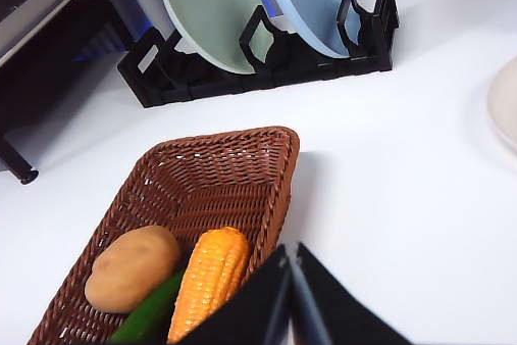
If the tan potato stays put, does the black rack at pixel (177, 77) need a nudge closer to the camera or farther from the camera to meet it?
Closer.
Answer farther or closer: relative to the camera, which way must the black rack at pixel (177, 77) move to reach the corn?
Closer.
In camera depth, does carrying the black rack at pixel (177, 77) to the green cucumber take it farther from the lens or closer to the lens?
Closer.
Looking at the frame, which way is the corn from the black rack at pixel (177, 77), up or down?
Down.
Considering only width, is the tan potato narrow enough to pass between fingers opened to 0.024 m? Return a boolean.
False
